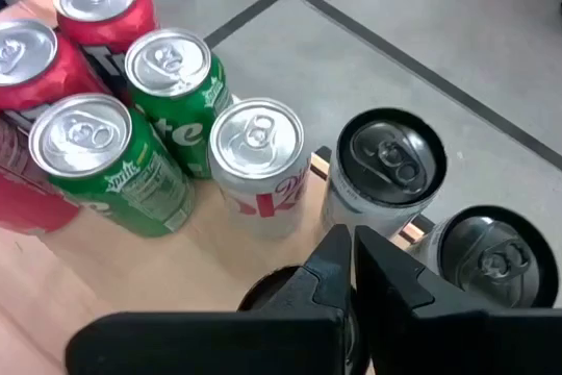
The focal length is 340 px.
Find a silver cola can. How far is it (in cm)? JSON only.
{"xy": [259, 157], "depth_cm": 19.5}
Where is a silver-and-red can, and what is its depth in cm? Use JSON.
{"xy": [44, 73], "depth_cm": 20.7}
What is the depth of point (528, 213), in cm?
140.6
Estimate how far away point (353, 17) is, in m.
1.76
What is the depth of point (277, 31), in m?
1.69
